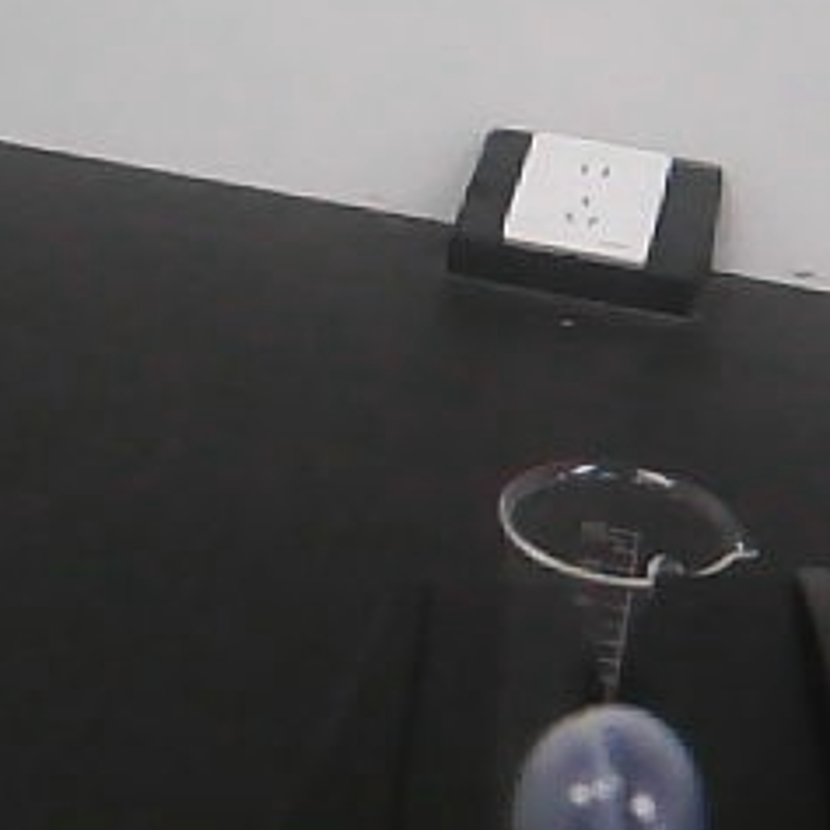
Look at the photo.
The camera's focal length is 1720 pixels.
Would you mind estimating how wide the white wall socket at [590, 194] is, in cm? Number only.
8.3
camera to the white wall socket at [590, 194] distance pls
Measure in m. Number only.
0.996
